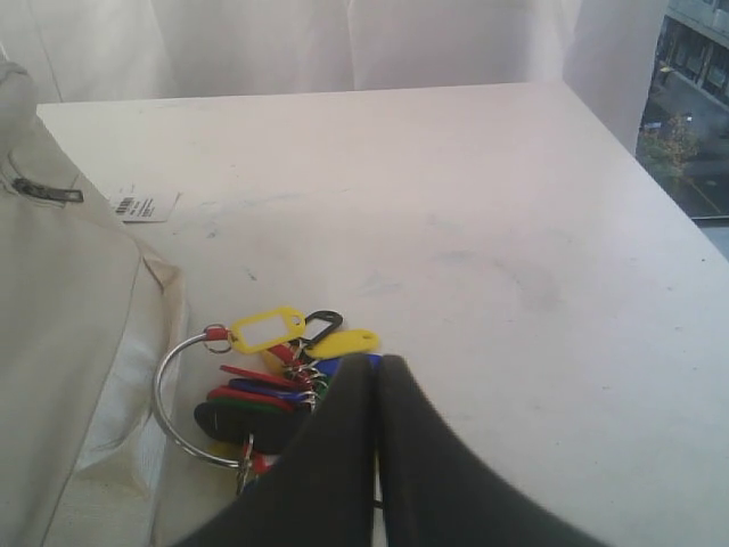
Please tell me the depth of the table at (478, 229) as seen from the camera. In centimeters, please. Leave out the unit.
45.1

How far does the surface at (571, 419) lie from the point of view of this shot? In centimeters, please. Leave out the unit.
30.1

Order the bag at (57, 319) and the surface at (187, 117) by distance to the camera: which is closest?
bag at (57, 319)

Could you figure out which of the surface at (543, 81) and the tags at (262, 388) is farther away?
surface at (543, 81)

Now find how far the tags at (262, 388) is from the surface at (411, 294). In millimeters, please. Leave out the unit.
131

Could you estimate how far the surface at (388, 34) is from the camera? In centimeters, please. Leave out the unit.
72.6

